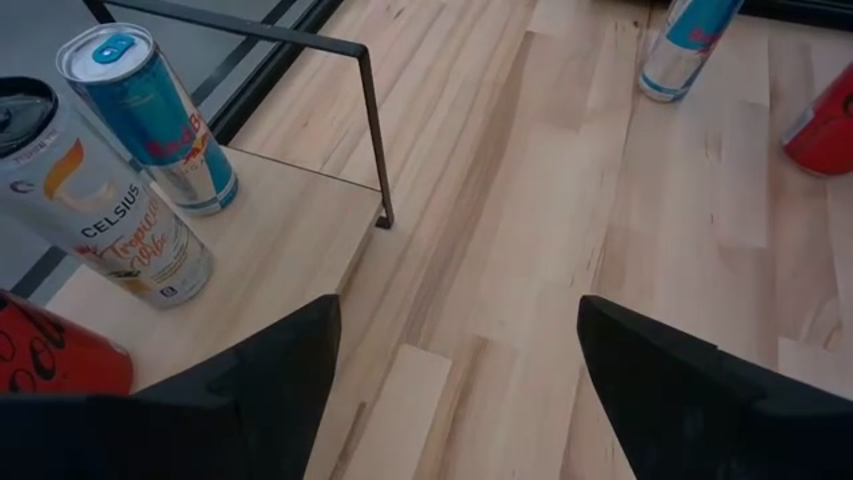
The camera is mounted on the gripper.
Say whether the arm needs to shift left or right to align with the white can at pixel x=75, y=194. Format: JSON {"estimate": "left"}
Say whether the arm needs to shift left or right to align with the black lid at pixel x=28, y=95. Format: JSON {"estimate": "left"}
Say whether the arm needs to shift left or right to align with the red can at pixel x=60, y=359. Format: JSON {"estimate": "left"}
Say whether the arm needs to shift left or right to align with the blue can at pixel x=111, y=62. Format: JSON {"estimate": "left"}
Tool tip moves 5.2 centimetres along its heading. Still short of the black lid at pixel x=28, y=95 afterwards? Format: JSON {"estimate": true}
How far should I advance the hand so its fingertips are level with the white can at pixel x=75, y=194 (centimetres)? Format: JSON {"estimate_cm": 10.5}
